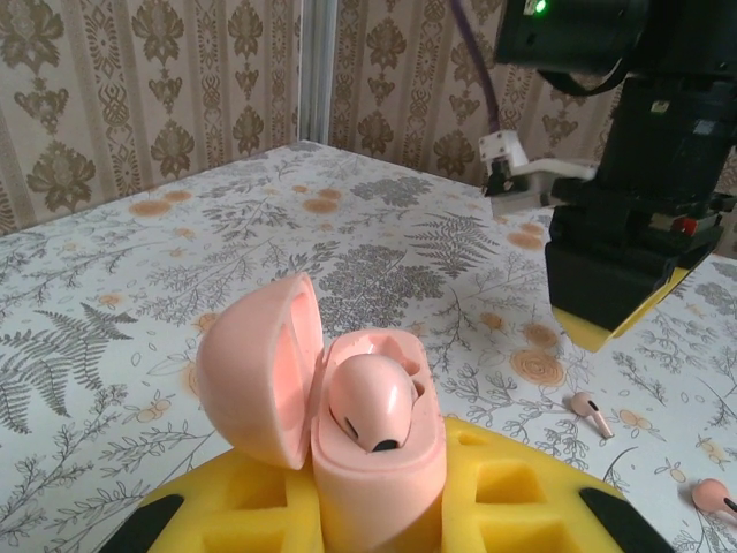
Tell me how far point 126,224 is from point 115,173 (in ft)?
0.373

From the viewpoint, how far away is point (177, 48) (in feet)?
1.729

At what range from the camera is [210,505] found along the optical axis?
62 millimetres

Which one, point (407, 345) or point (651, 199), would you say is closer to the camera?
point (407, 345)

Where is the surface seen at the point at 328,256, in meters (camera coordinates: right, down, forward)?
(-0.042, -0.020, 0.430)

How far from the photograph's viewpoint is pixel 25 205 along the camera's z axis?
437mm

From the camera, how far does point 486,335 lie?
353 millimetres

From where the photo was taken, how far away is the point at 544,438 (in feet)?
0.893

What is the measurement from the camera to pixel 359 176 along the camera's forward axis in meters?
0.626

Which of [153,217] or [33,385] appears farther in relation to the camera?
[153,217]

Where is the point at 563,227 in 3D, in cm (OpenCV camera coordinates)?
(10.7, -2.8, 24.9)

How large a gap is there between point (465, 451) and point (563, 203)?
20.4 cm

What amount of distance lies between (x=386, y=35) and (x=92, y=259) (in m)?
0.535

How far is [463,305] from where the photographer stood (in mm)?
384

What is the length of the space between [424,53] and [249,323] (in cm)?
69.8

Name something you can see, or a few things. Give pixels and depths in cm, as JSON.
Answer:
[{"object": "case", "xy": [380, 472], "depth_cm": 5.8}, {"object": "seated bud", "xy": [371, 403], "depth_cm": 6.3}]

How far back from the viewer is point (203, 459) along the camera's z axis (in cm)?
23.3

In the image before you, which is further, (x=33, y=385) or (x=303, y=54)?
(x=303, y=54)
